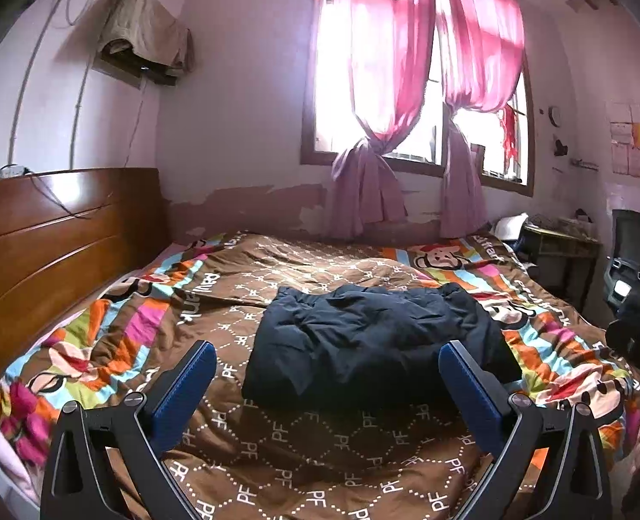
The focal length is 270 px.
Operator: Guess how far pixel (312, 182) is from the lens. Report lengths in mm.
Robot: 1462 millimetres
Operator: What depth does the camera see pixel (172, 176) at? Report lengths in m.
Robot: 1.370 metres
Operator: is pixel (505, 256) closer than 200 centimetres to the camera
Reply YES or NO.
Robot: YES
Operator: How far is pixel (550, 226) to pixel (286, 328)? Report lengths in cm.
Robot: 233.1 centimetres
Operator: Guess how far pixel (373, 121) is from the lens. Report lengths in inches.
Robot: 52.2 inches
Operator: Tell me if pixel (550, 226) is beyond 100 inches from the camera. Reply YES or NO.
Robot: NO
